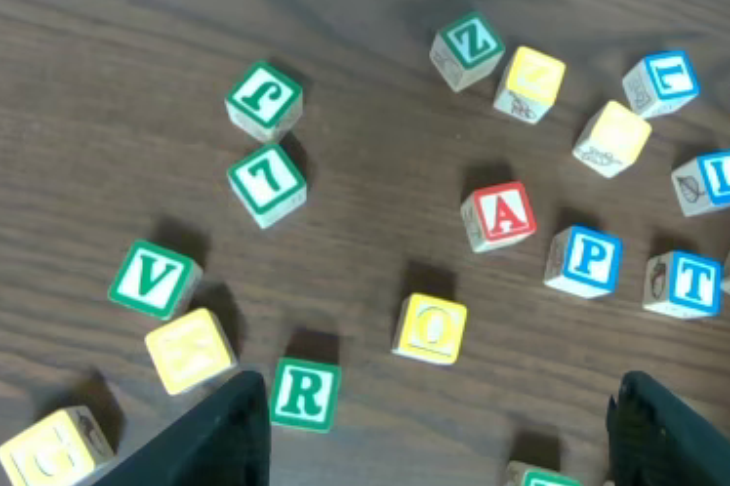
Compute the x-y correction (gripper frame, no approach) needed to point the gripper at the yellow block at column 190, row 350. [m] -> Left 0.113 m, down 0.125 m
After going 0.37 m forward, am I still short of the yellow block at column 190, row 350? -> No
